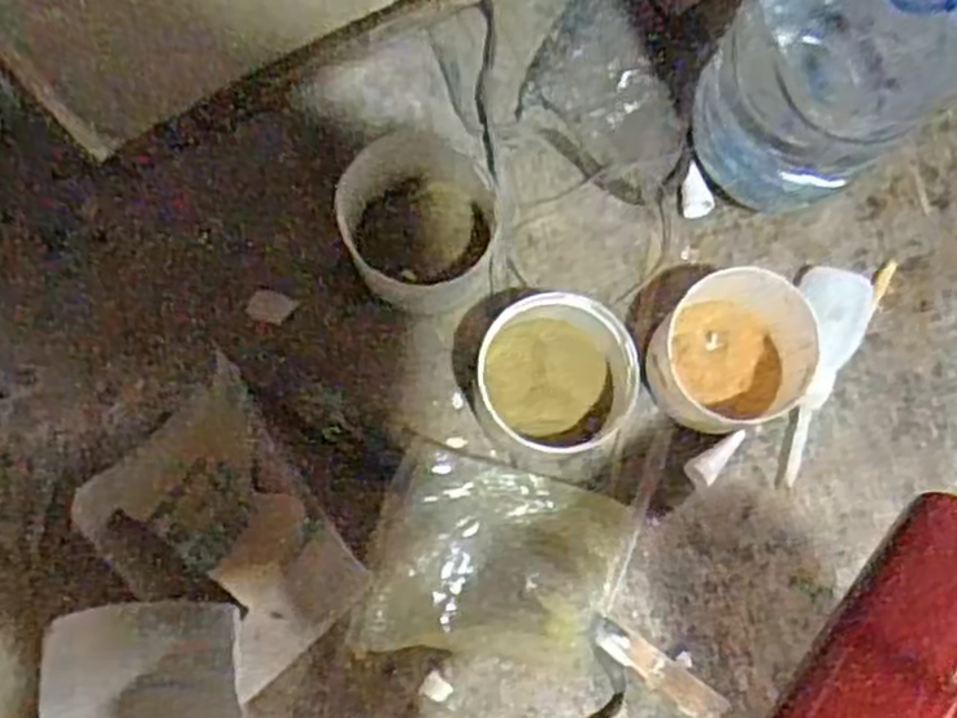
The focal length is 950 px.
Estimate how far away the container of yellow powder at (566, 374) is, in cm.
41.5
